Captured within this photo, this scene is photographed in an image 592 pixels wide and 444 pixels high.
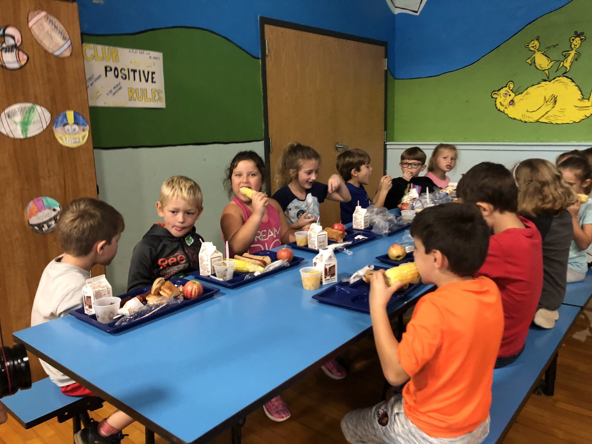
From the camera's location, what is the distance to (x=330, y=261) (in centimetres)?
185

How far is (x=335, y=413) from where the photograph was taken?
95.0 inches

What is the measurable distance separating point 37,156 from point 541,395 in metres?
3.15

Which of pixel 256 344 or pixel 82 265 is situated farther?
pixel 82 265

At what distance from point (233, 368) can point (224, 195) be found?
9.76ft

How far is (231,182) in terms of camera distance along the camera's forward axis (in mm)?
2768

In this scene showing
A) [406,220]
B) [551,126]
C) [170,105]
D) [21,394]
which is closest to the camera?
[21,394]

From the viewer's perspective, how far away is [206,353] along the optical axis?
1.28 m

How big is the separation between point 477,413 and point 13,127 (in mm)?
2560

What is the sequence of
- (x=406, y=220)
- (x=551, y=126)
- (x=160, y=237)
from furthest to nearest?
1. (x=551, y=126)
2. (x=406, y=220)
3. (x=160, y=237)

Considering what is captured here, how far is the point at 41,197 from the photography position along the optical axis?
8.48 feet

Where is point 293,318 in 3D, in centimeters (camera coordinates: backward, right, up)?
(-152, -1, -32)

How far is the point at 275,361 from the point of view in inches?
48.4

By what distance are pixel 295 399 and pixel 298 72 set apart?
3.23m

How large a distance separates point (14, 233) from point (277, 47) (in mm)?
2873

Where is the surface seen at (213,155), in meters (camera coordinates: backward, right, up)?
(-3.93, -0.71, 0.58)

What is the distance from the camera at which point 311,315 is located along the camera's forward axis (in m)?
1.54

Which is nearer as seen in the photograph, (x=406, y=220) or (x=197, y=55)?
(x=406, y=220)

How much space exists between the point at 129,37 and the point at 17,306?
198cm

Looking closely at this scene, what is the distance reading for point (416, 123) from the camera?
5.77 metres

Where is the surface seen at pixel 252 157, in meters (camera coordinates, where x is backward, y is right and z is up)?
(-2.74, -0.26, 0.39)

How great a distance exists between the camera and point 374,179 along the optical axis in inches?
226

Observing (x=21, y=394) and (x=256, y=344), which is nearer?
(x=256, y=344)
